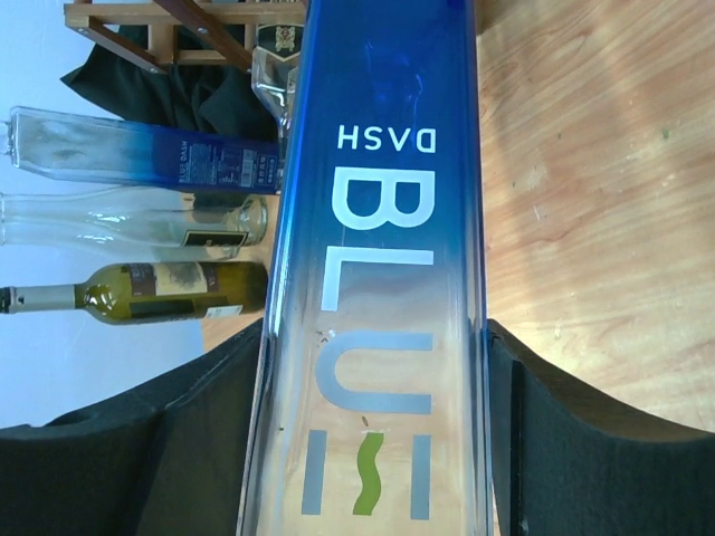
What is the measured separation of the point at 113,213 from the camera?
0.577 m

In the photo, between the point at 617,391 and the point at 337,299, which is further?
the point at 617,391

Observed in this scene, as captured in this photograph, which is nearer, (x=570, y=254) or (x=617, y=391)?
(x=617, y=391)

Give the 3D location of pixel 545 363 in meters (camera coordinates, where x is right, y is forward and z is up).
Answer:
(0.040, 0.099, -0.020)

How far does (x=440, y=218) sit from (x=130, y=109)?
68.9 cm

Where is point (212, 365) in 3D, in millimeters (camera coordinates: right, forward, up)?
(-30, 104, -21)

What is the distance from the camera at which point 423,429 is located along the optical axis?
11.0cm

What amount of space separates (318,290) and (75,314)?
88.0 cm

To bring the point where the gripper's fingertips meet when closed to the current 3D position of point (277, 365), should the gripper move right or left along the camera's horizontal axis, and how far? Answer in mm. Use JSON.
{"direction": "left", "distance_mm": 25}

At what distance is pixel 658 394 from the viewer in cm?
25.6

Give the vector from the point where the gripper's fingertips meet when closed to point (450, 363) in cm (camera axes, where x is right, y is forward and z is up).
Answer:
(1.6, -3.6, -0.4)

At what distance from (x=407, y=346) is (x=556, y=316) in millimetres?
229

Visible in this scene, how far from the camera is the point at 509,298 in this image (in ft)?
1.116

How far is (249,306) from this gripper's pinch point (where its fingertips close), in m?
0.536

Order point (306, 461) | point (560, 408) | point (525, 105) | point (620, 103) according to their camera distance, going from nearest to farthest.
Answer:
point (560, 408) < point (306, 461) < point (620, 103) < point (525, 105)

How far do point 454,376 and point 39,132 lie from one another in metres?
0.460

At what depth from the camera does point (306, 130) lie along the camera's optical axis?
0.449ft

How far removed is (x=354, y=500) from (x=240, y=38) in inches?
16.43

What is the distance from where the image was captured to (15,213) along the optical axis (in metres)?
0.536

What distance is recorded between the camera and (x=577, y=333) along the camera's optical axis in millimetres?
298

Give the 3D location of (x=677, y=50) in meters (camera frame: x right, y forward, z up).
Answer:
(0.173, 0.244, 0.118)

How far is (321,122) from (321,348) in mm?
64

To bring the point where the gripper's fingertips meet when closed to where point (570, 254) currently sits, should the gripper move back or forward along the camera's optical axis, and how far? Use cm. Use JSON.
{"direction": "forward", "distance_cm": 15.1}

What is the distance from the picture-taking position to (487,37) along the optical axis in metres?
0.351

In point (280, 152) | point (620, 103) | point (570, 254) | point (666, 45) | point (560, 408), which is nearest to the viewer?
point (560, 408)

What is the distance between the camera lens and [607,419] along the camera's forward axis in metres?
0.068

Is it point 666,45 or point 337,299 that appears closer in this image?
point 337,299
